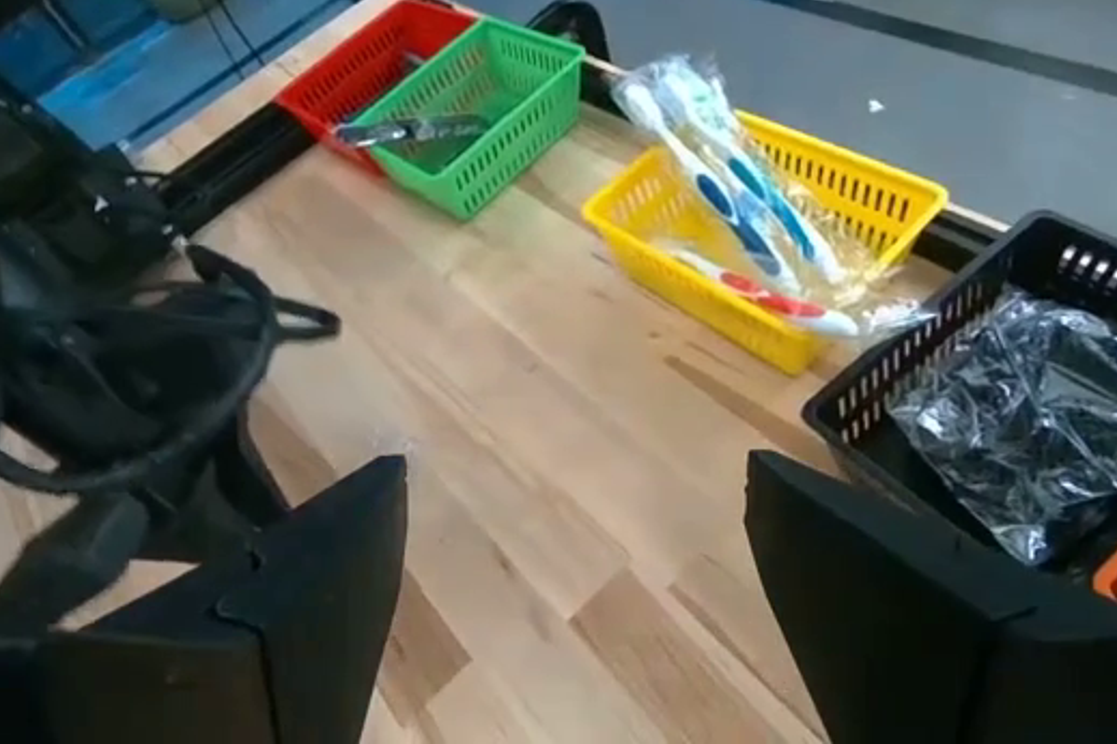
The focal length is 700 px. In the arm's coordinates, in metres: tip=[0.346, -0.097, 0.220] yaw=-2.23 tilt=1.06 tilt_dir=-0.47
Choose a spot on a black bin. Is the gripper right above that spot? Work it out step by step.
Black bin: pixel (1051, 259)
Where the gripper would land: (730, 736)
Offset right in the picture ≈ 0.181 m
Offset up in the picture ≈ 0.179 m
Picture right, in the arm's axes = (cos(yaw), sin(yaw)) = (cos(-2.23), sin(-2.23)) = (-0.612, -0.790)
Picture up, in the arm's axes = (-sin(yaw), cos(yaw)) = (0.790, -0.612)
Move = offset right · picture right + offset up · picture up = 0.181 · (-0.612, -0.790) + 0.179 · (0.790, -0.612) = (0.031, -0.253) m
Target = tip + move = (0.346, -0.097) + (0.031, -0.253) = (0.377, -0.350) m
Length of the move = √(0.031² + (-0.253)²) = 0.255 m
Lined up (within 0.02 m)? 0.255 ≥ 0.02, so no
